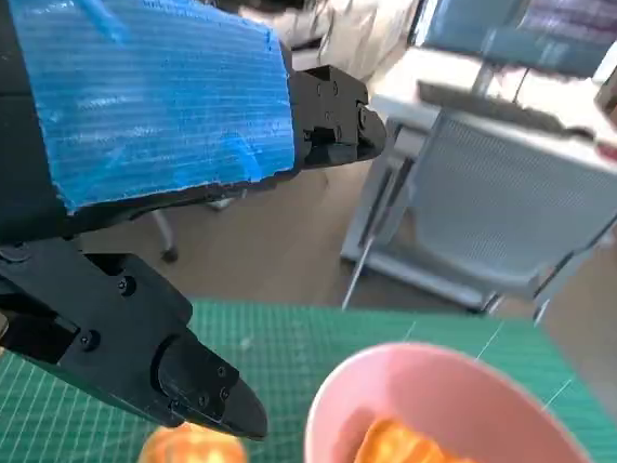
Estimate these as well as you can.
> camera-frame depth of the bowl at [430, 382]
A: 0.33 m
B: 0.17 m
A
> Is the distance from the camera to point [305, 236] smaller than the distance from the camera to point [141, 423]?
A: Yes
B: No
B
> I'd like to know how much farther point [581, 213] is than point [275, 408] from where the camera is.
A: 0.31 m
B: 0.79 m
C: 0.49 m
C
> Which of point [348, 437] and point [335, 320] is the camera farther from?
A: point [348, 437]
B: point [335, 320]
B
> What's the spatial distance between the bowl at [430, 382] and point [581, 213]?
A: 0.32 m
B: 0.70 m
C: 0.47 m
B
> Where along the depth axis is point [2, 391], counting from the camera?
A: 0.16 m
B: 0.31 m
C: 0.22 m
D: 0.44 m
B
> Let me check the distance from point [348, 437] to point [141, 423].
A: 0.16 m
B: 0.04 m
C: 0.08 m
A
